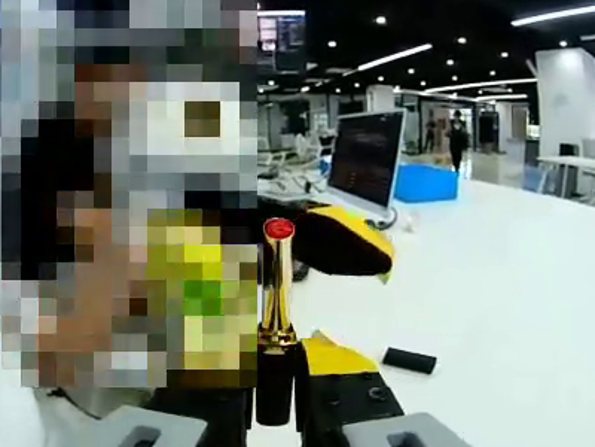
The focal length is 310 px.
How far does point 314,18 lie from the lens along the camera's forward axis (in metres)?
3.658

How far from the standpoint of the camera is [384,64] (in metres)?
4.691

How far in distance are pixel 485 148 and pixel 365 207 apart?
5394 mm

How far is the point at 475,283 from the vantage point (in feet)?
1.366

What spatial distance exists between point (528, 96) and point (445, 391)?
6.318 metres

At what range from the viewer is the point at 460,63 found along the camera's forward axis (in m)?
4.619

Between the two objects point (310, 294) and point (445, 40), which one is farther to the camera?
point (445, 40)

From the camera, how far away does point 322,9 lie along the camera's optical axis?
3394 millimetres

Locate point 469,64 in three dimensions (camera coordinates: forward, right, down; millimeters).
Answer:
(4612, 3226, -2801)

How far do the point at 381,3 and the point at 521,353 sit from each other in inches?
164.58

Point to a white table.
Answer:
(564, 306)

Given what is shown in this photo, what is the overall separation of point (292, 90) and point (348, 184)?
4.513m

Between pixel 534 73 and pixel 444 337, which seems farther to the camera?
pixel 534 73

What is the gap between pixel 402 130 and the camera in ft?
2.087

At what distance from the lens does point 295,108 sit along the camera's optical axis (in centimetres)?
487.4

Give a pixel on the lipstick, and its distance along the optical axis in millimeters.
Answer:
(277, 298), 96 millimeters

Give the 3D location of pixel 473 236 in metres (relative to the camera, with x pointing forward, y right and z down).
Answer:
(0.603, 0.380, 0.036)

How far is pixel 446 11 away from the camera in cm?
310.0

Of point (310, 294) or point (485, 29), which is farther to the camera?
point (485, 29)
